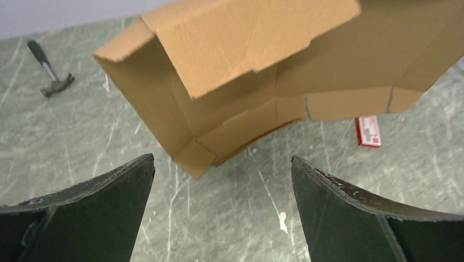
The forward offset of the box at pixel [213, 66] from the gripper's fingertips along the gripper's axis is 8.7 cm.
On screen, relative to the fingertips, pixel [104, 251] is lower.
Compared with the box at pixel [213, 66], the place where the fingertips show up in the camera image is lower.
